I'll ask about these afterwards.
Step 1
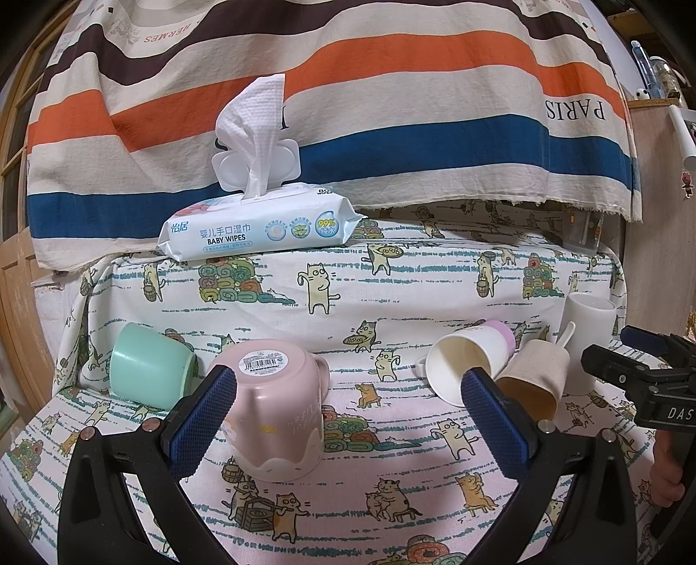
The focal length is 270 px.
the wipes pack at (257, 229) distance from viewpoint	24.4 cm
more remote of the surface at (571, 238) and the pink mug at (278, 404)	The surface at (571, 238)
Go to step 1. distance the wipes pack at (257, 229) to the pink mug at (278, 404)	16.7 cm
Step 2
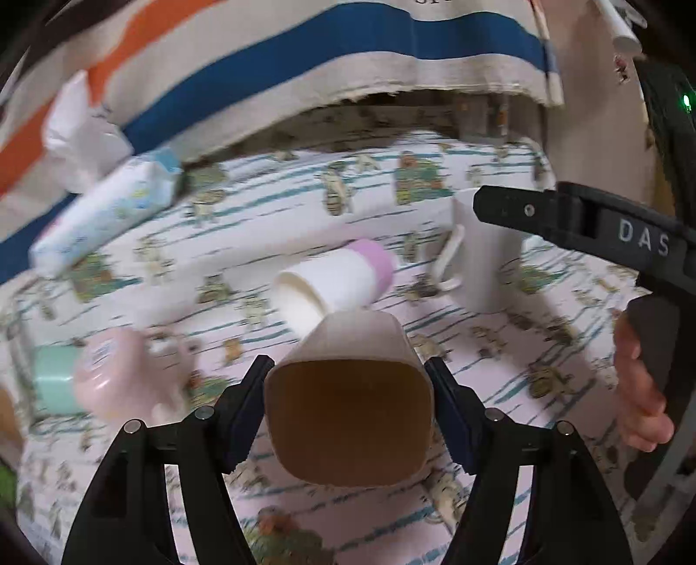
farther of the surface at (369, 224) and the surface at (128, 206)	The surface at (369, 224)
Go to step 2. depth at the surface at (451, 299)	27.6 cm
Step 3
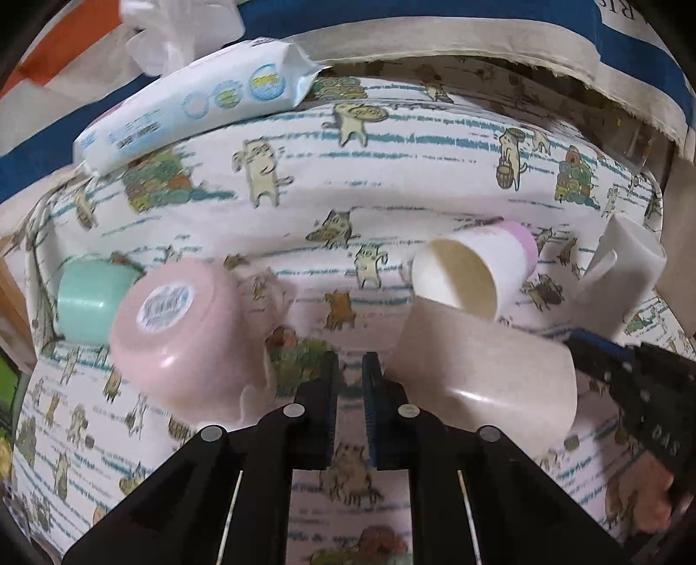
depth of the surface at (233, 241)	20.3 cm
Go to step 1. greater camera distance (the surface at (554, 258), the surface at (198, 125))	The surface at (554, 258)
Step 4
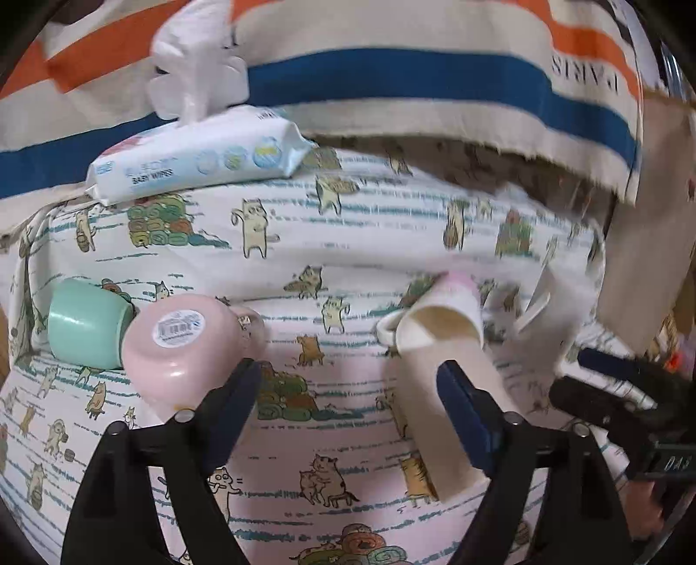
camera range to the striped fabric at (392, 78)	21.5 cm
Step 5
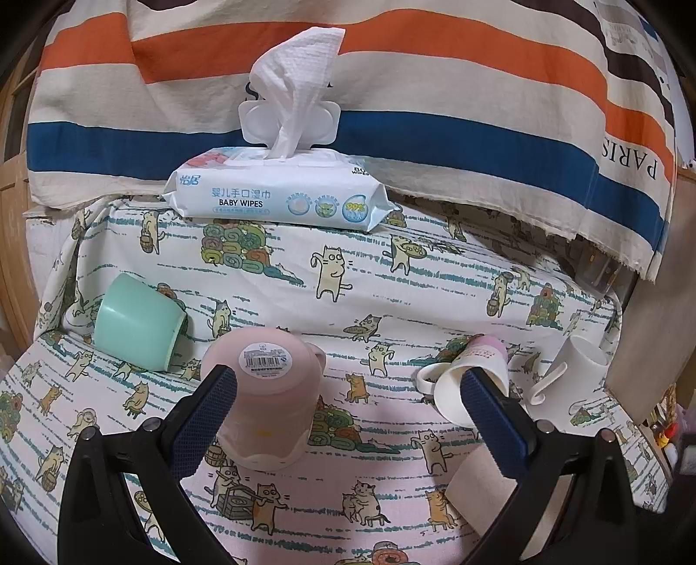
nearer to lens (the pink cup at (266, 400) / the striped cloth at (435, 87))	The pink cup
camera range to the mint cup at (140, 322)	20.6 cm
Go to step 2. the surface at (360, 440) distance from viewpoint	8.7 cm
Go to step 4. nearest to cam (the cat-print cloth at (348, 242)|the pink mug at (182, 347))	The pink mug
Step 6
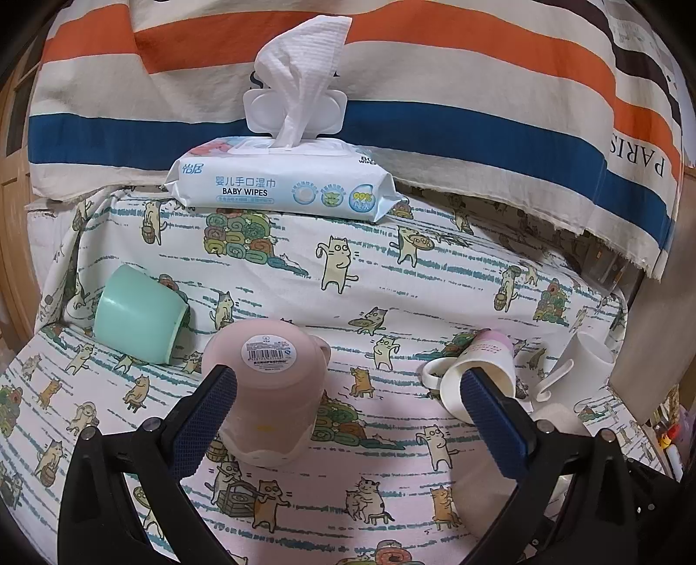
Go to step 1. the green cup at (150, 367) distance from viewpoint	21.8 cm
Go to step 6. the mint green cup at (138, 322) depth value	20.1 cm
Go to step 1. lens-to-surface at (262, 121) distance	22.3 cm
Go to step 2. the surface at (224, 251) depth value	23.7 cm
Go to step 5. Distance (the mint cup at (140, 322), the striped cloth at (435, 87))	39.8 cm
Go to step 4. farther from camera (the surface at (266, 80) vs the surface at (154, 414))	The surface at (266, 80)
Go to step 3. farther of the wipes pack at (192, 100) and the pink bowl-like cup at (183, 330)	The wipes pack
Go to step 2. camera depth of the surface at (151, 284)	22.0 cm
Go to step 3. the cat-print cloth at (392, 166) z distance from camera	17.4 cm
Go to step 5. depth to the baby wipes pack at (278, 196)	21.2 cm
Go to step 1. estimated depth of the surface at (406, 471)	17.4 cm
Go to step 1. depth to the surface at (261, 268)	26.8 cm
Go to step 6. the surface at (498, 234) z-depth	34.9 cm
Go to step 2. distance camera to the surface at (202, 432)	6.1 cm
